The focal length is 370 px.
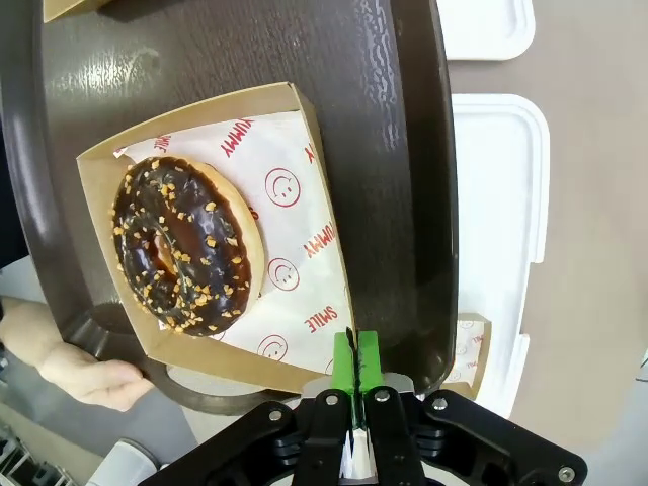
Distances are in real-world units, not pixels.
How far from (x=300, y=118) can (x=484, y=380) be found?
437 mm

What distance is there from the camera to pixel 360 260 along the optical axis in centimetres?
17.9

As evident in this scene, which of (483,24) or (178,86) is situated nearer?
(178,86)

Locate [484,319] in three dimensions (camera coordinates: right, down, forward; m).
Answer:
(0.189, 0.084, 0.398)

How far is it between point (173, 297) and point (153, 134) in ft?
0.265

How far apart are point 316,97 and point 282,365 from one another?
0.135 meters

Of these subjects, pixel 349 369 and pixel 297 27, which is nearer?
pixel 349 369

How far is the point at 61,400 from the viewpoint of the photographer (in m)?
2.383

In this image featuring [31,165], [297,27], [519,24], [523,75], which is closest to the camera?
[297,27]

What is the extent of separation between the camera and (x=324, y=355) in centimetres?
18.0

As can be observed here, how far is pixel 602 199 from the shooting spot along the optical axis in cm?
34.3

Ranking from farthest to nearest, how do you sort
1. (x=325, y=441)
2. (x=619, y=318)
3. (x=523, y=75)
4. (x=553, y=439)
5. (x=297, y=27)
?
(x=553, y=439)
(x=619, y=318)
(x=523, y=75)
(x=297, y=27)
(x=325, y=441)

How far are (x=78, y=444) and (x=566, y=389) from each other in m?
3.933

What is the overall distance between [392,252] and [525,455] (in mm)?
115

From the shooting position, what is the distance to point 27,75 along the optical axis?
0.595 ft

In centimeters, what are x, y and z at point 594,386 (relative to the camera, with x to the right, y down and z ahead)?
(42.1, 21.5, 42.8)

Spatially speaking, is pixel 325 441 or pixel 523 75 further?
pixel 523 75

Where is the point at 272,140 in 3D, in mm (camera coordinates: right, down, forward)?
(-21, -45, 149)

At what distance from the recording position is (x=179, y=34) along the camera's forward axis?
0.516ft

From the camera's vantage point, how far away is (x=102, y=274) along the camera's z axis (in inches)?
9.16

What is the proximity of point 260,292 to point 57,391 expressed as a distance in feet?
10.886

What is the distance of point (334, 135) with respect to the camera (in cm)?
16.1

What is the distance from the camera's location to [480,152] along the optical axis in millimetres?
350
